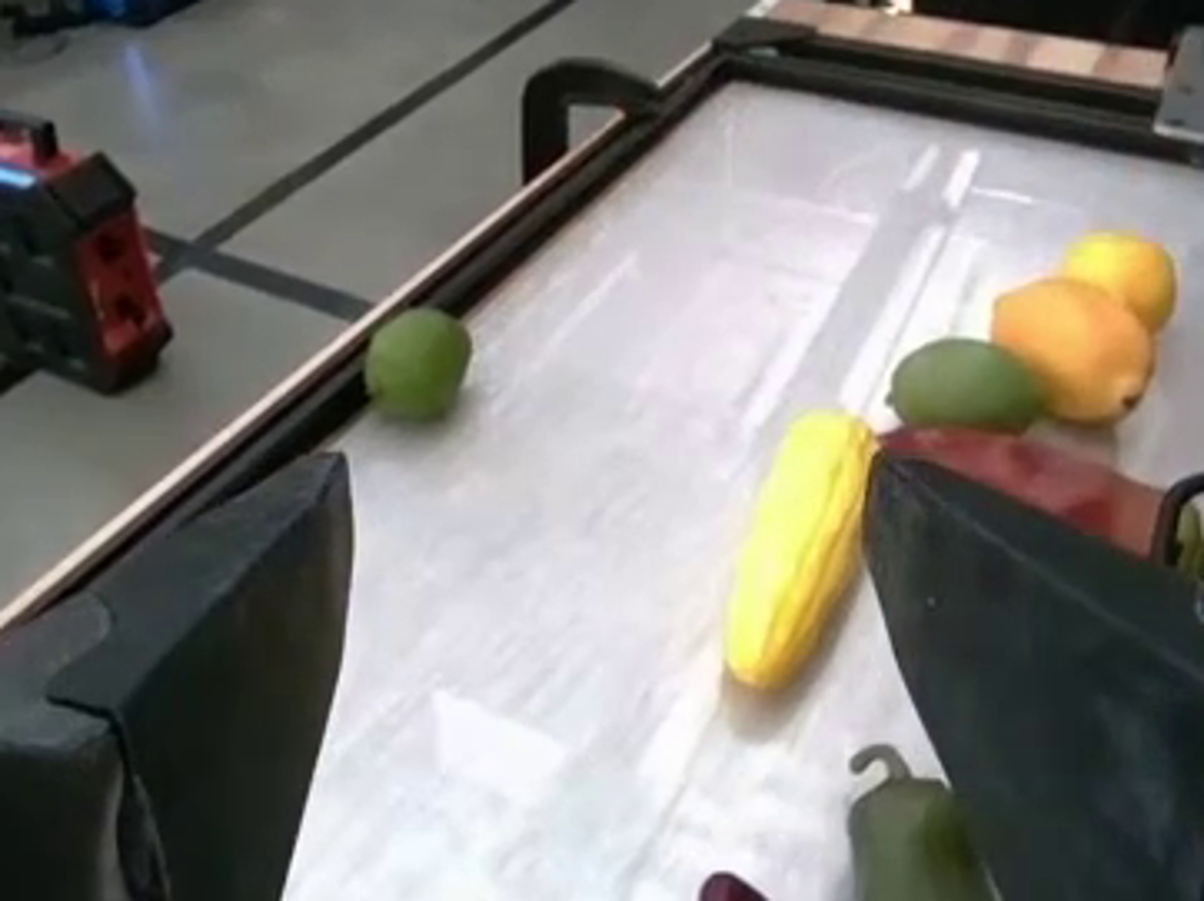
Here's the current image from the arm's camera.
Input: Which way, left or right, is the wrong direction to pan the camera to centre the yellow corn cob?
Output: left
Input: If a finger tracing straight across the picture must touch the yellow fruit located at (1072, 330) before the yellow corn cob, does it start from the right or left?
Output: right
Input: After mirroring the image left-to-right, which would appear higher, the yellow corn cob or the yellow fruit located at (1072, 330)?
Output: the yellow fruit
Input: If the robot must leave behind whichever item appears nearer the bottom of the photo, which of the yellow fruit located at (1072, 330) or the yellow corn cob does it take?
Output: the yellow fruit
